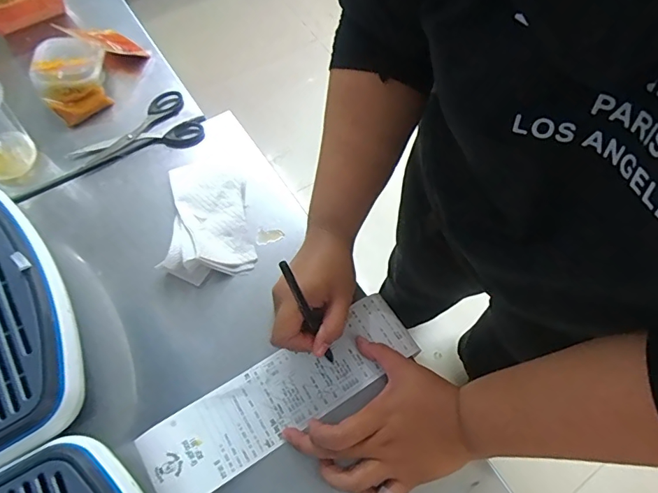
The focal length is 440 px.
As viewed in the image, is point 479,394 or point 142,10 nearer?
point 479,394

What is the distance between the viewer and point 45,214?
0.520m

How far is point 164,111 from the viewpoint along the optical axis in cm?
58.1

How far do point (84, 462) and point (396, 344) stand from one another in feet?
0.939

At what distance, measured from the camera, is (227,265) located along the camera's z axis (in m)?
0.488

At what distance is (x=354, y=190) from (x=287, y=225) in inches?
4.49

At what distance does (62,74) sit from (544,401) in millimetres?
619

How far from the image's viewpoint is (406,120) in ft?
1.415

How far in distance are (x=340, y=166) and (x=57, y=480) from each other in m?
0.339

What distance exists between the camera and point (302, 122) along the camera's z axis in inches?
64.46

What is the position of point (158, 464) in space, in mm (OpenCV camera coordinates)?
(-154, 198, 413)

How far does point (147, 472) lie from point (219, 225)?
0.829 ft

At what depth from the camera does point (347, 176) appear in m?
0.438

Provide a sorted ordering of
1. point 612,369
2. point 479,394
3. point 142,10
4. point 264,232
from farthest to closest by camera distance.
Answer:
1. point 142,10
2. point 264,232
3. point 479,394
4. point 612,369

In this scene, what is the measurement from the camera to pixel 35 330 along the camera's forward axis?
1.257ft

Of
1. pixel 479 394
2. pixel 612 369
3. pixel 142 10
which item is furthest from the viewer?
pixel 142 10

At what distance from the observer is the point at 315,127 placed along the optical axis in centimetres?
161.7

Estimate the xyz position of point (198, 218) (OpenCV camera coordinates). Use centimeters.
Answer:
(-14.7, -3.1, 51.4)

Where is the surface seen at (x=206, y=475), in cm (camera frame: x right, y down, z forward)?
(-10.9, 20.7, 40.7)

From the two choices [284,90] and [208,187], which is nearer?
[208,187]

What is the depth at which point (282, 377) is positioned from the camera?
449mm

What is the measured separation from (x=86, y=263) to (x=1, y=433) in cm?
18.7

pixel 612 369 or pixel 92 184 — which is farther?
pixel 92 184
